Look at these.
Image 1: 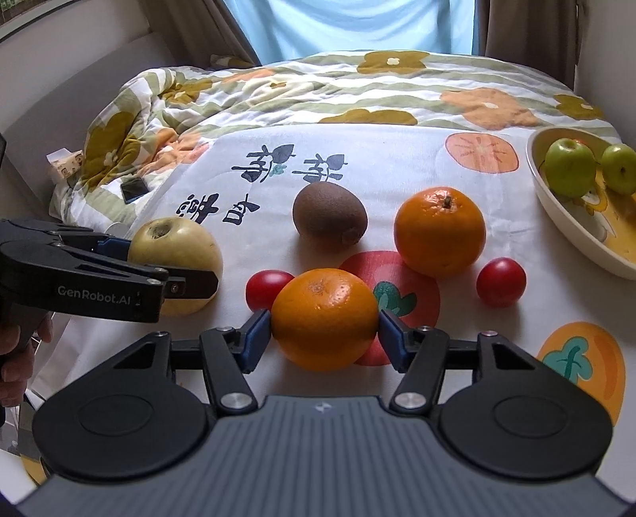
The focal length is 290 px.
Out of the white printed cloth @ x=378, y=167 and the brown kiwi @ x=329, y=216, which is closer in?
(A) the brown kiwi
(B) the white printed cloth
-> A
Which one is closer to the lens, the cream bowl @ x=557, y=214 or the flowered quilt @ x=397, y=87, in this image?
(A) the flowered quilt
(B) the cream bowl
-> B
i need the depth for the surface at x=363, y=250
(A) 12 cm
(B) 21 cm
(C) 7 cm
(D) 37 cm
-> B
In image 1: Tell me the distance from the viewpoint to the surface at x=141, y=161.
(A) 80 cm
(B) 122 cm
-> A
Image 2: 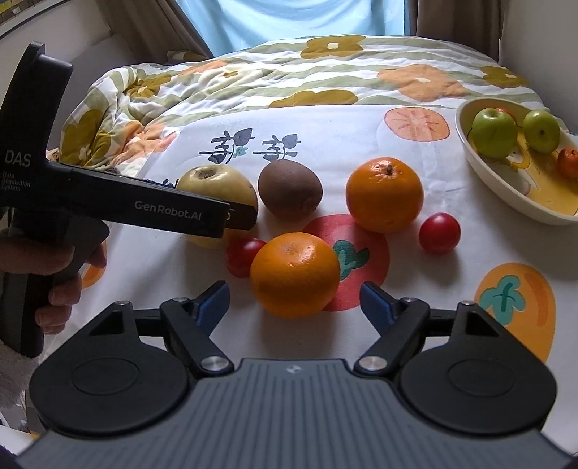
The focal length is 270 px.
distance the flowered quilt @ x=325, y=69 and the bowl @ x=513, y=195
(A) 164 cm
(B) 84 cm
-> B
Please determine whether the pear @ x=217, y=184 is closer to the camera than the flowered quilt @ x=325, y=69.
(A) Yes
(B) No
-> A
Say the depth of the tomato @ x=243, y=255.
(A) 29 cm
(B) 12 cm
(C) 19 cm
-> C
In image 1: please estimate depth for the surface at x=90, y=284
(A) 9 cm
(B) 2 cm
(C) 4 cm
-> A
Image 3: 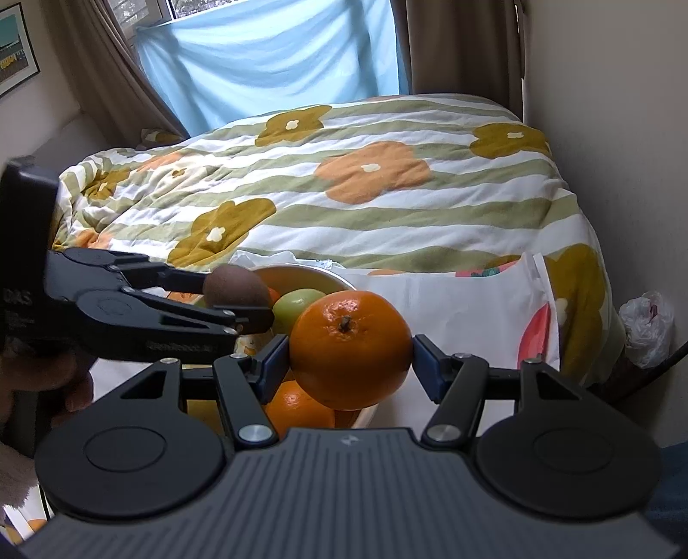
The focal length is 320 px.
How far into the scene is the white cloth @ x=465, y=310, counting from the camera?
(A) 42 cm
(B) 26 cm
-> B
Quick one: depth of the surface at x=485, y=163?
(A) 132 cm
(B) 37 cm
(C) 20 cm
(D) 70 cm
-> D
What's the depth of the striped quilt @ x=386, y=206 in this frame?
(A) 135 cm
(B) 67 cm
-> B
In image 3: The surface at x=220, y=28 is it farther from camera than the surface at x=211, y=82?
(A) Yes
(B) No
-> B
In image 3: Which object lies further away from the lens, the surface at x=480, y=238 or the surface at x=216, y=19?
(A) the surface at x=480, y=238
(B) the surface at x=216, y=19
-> B
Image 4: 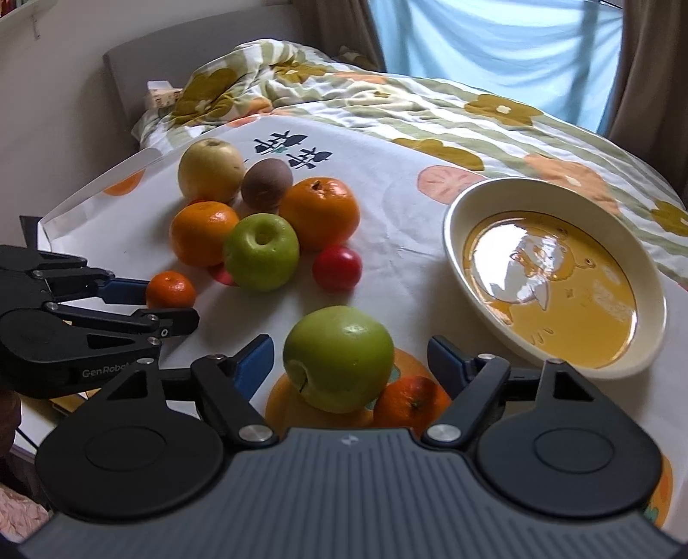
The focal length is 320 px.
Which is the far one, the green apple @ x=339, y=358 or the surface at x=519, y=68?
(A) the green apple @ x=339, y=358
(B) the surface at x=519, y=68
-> B
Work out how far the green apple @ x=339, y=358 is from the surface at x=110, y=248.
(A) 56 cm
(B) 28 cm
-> B
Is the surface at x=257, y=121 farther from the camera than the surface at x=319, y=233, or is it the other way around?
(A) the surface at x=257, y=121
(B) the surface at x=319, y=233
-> A
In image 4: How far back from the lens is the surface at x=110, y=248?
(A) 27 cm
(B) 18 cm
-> A
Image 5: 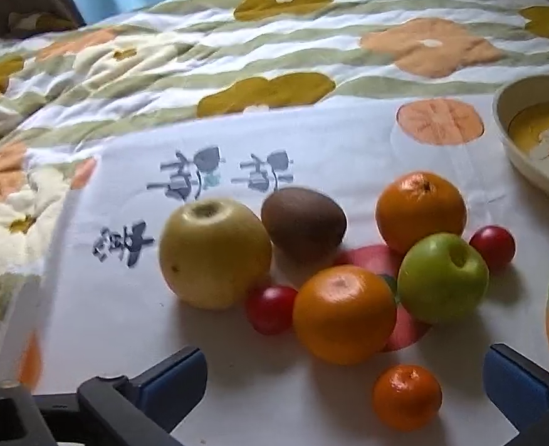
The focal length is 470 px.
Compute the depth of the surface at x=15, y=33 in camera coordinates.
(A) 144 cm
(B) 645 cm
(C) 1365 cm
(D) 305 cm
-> A
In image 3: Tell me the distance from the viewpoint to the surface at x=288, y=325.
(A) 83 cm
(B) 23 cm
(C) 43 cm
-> B
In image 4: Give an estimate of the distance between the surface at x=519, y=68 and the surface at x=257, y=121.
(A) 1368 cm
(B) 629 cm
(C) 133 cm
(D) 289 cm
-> C
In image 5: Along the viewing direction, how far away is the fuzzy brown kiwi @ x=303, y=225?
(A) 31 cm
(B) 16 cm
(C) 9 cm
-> A
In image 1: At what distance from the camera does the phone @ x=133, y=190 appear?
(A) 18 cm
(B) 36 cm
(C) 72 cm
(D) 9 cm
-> C
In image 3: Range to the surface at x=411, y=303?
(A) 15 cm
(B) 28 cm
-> B
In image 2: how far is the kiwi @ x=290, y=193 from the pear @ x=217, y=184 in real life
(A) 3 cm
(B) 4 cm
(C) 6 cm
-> C
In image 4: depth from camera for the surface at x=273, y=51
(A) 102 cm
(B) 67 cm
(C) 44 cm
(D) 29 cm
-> A
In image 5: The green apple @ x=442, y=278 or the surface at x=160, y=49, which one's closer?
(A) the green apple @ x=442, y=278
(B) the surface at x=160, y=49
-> A
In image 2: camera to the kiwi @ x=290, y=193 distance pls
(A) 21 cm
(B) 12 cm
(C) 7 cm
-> A
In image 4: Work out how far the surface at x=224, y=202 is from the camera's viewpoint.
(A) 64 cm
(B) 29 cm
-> B
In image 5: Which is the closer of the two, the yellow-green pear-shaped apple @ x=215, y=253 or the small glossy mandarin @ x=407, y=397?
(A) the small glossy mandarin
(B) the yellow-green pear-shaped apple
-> A
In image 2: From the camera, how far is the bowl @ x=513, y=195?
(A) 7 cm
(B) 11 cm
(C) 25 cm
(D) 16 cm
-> D
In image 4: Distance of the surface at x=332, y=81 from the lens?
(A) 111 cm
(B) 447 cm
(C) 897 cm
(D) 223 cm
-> A
